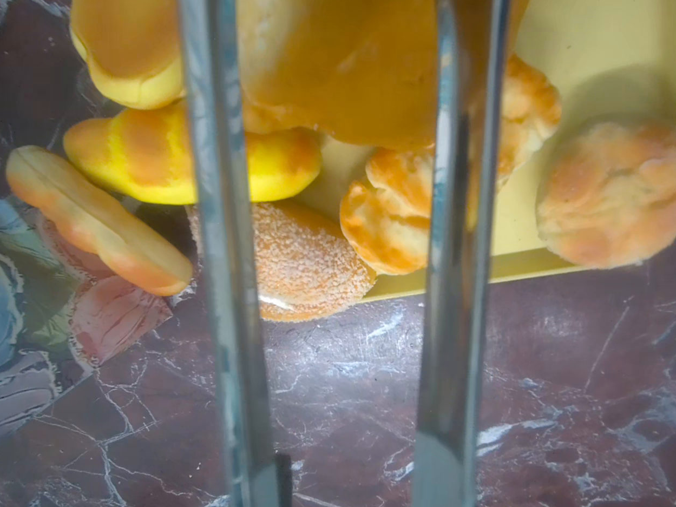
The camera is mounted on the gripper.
Input: For someone standing behind the camera and looking the same way, is the yellow tray near <605, 27> to their right or left?
Output: Right.
Input: Pulling the bun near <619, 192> toward the side edge of the photo it's farthest from: right or left?
Output: Left.
